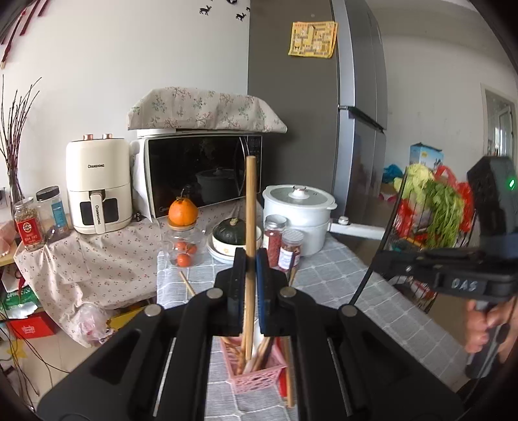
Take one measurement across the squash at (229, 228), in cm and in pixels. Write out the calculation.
True size ≈ 7.8 cm
Opposite edges: (229, 218), (229, 244)
Size in the image = 244 − 218 = 26 px
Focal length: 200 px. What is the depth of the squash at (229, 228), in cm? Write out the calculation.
Distance = focal length × true size / size in the image = 200 × 7.8 / 26 = 60.0 cm
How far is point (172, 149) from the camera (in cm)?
53.5
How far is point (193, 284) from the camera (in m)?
0.467
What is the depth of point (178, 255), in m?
0.528
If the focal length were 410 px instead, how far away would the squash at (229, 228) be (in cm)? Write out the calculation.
Distance = focal length × true size / size in the image = 410 × 7.8 / 26 = 123.0 cm
